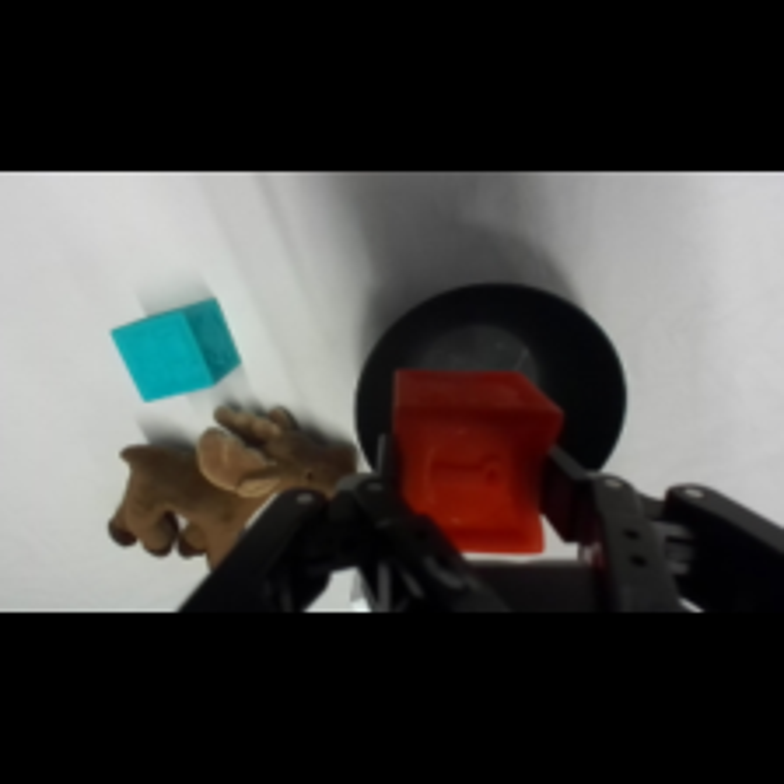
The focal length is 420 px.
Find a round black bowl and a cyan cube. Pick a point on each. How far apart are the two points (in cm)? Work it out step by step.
Round black bowl: at (568, 358), depth ≈ 29.5 cm
Cyan cube: at (176, 348), depth ≈ 28.8 cm
Offset across the image ≈ 27.0 cm
Depth offset = 29.5 - 28.8 = 0.7 cm
Total distance = sqrt(offset across the image^2 + depth offset^2) = sqrt(27.0^2 + 0.7^2) = 27.0 cm
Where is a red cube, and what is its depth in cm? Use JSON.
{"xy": [467, 456], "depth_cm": 14.1}
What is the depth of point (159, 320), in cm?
28.2
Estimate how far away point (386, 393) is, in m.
0.312
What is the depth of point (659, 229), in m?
0.287
